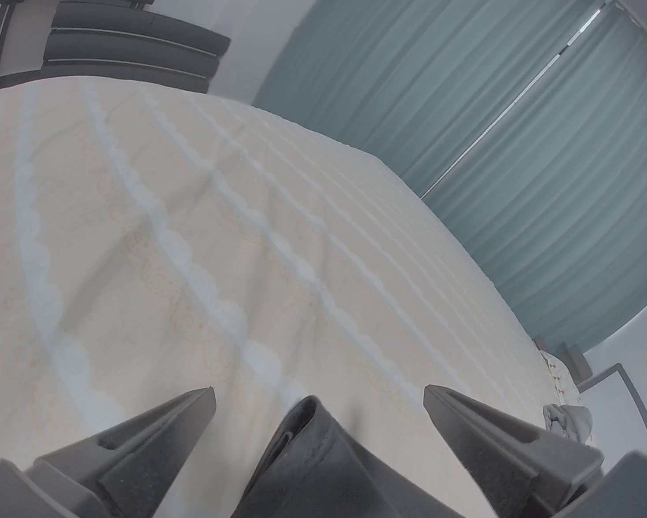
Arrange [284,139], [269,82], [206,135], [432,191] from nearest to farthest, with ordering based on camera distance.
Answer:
[206,135] < [284,139] < [432,191] < [269,82]

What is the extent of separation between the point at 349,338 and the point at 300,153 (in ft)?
1.144

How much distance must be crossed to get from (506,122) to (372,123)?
2.796ft

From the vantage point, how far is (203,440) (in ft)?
0.233

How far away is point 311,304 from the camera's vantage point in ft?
0.541

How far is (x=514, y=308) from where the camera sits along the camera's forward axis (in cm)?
122.6

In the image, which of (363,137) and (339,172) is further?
(363,137)

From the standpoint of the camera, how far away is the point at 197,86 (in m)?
1.370

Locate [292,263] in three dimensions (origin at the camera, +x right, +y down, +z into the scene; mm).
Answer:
(-25, 3, 181)

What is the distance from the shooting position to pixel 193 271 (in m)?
0.124

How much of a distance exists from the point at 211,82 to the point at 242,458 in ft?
7.294

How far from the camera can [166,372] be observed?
0.081m

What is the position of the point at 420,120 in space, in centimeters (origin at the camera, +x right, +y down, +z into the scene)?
(60.7, -89.0, 127.7)

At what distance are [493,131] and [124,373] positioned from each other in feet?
5.504

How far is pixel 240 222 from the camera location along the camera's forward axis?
0.178 meters

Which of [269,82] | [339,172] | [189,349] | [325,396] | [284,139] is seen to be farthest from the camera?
[269,82]

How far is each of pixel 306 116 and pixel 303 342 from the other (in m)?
1.973

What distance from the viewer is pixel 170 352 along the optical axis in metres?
0.088

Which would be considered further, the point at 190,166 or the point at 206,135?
the point at 206,135

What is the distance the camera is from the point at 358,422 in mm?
121

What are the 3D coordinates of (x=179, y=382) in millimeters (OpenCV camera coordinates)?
(-65, 54, 82)

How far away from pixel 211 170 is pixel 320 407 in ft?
0.725

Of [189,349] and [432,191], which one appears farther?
[432,191]
